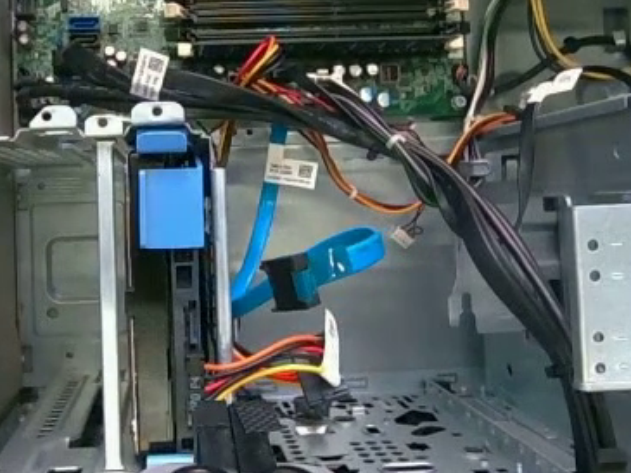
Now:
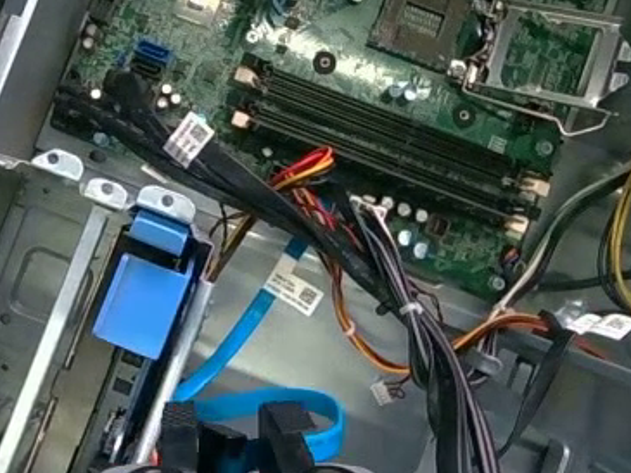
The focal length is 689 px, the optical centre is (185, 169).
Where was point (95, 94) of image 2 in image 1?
[50, 79]
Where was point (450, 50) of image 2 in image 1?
out of view
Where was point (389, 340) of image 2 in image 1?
[390, 189]
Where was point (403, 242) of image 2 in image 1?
[366, 98]
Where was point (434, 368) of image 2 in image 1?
[435, 182]
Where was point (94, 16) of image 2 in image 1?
[19, 13]
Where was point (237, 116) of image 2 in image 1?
[181, 47]
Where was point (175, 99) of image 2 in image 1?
[120, 56]
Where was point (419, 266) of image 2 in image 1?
[388, 115]
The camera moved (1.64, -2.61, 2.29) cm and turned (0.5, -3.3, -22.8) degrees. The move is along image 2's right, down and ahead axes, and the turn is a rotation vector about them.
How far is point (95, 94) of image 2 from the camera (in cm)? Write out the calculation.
Match in image 1: (50, 79)
Lens distortion: small
Corrected for the turn = (50, 79) rotated by (-0.5, 3.3, 22.8) degrees = (134, 49)
Disparity in y = 49 − 94 = -45 px
Pixels from centre = 49 − 169 = -120 px
Depth = (focal length × move down − pixels from centre × move ahead) ÷ disparity = (689 × (-2.61) − (-120) × 2.29) ÷ (-45) = (-1798.29 − (-274.8)) ÷ (-45) = -1523.49 ÷ (-45) = 33.9 cm
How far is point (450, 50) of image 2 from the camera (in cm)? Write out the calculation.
Match in image 1: out of view, so can't triangulate
Depth by eye ≈ 34.5 cm
